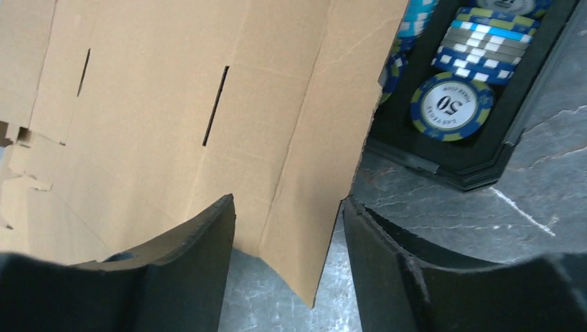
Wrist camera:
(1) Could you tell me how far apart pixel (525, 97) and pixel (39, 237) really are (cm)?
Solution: 56.7
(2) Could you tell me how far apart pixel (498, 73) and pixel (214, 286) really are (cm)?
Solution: 16.4
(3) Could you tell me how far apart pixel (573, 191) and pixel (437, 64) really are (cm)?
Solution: 10.9
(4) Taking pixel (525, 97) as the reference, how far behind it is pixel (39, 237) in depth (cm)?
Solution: 27.7
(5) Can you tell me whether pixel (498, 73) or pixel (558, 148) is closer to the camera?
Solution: pixel (498, 73)
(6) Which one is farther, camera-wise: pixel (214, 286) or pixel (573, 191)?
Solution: pixel (573, 191)
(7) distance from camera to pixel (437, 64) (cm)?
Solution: 16.0
